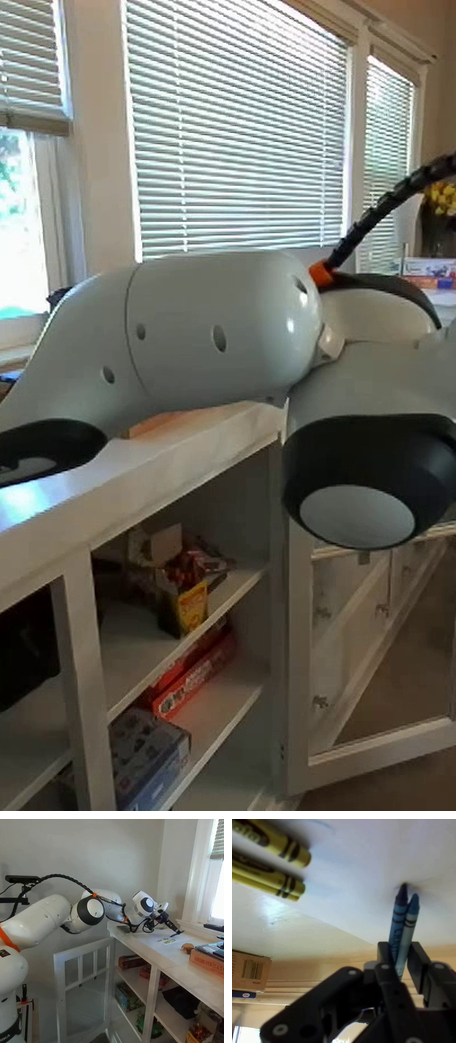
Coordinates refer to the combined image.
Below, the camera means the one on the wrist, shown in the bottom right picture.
(1) If I'm looking through this camera, how far away is the paler-wrapped blue crayon at pixel [406, 936]?
Solution: 5.7 inches or so.
(2) Work out which of pixel [319, 995] and the dark-tipped blue crayon at pixel [396, 926] is closer to the camera.
Solution: Pixel [319, 995], I think.
(3) If I drew a straight line from the paler-wrapped blue crayon at pixel [406, 936] to pixel [405, 900], how long would it be?
Solution: Somewhere around 1.1 inches.
(4) For the log: distance between pixel [349, 974] and the dark-tipped blue crayon at pixel [396, 926]?
Solution: Just about 1.8 inches.
(5) I'd like to know which is nearer the camera: pixel [330, 992] or pixel [405, 900].
Solution: Pixel [330, 992], by the look of it.
